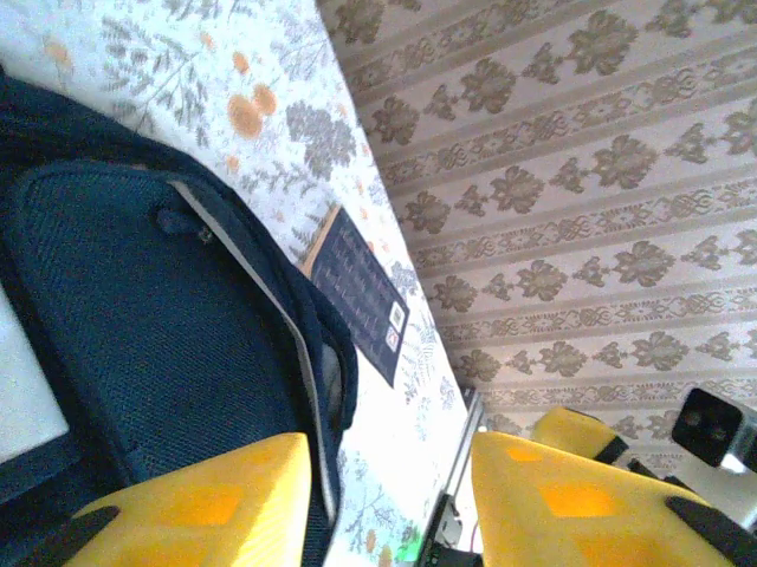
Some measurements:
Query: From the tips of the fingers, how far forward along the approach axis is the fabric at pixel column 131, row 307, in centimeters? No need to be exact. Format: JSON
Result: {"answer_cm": 11}
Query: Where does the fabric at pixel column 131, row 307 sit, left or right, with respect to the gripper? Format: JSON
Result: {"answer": "left"}
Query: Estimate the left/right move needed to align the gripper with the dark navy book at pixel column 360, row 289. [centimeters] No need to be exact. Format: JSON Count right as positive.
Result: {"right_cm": -3}
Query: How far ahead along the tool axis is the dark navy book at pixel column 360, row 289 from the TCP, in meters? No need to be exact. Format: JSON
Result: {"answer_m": 0.40}
